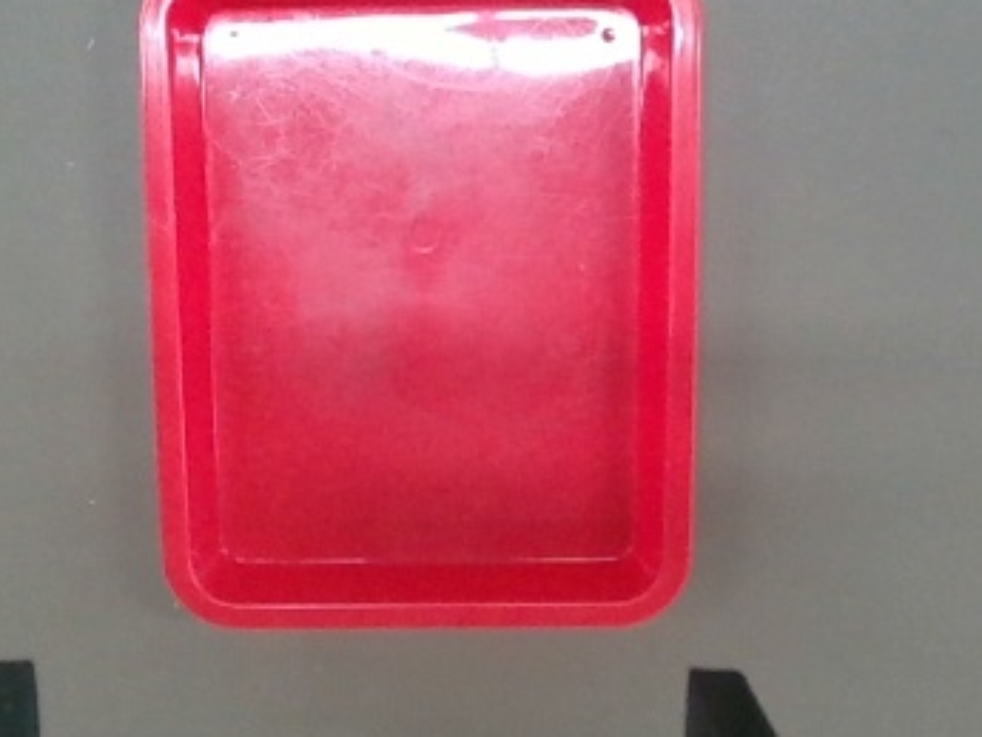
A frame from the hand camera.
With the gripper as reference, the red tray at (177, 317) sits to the left.
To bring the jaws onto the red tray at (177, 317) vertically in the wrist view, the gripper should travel 0.4 cm up.
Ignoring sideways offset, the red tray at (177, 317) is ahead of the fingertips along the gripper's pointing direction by 37.5 cm.
